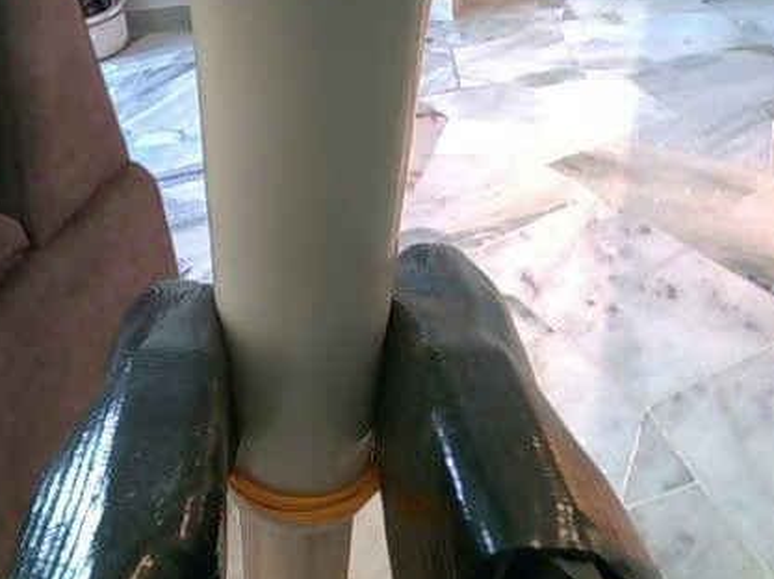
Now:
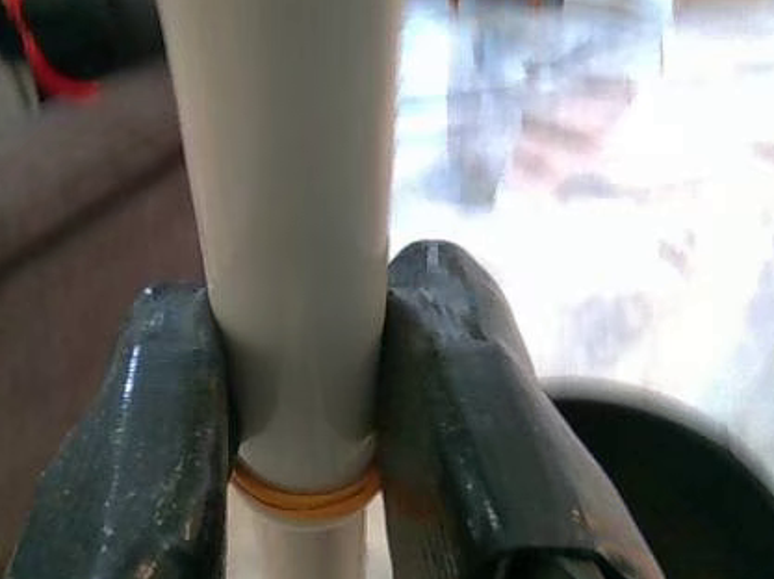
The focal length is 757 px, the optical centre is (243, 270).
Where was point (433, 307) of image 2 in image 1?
on the gripper
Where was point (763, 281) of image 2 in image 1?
[614, 333]
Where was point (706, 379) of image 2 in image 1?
hidden
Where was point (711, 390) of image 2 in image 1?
hidden
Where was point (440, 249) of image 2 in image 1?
on the gripper
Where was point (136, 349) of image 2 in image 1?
on the gripper
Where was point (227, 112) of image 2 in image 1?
moved
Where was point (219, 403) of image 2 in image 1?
on the gripper
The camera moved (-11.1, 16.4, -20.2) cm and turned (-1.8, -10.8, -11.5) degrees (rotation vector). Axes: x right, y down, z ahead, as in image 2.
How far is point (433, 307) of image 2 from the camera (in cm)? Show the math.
In image 1: it moves with the camera, so can't triangulate
Depth: about 8.0 cm
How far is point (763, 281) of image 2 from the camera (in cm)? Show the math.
In image 1: (614, 333)
Lens distortion: small
With the camera's turn undone = (614, 333) rotated by (1.8, 10.8, 11.5) degrees = (787, 412)
Parallax in y = 412 - 281 = 131 px
Pixels from centre = 412 - 270 = 142 px
Depth = (focal length * move down - pixels from centre * move ahead) / parallax = (757 * 16.4 - 142 * (-20.2)) / 131 = (12414.8 - (-2868.4)) / 131 = 15283.2 / 131 = 116.7 cm
